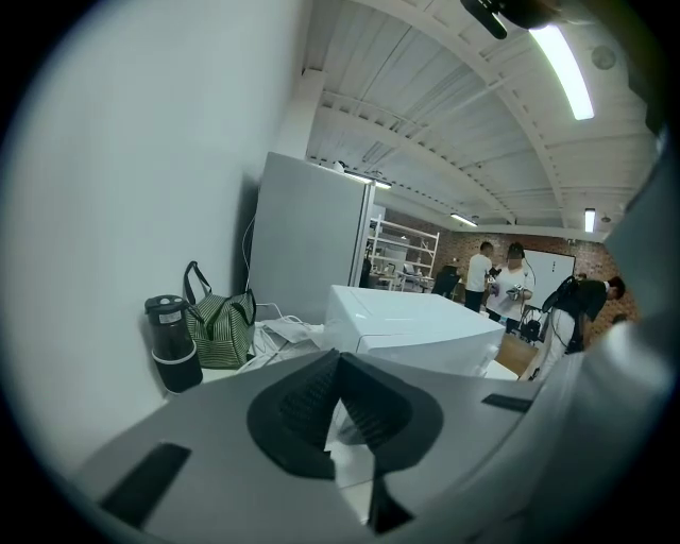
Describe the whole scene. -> A wide fisheye view shows an indoor workspace with a pale wall on the left and a ceiling with long bright lights. A bag, a dark bottle and a white boxy object sit near the gripper, with a tall grey cabinet-like object behind them. Several people are standing in the background near a whiteboard and a brick wall.
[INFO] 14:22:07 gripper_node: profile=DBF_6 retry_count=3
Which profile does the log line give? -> DBF_6
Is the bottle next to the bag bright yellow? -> No, it's dark, nearly black.
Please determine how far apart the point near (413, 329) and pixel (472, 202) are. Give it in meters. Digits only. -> 5.39
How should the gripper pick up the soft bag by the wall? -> Lift it by its handle.
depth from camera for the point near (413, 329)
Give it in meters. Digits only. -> 0.31
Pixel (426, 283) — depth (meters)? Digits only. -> 3.91
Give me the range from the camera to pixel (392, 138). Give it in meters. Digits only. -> 2.16
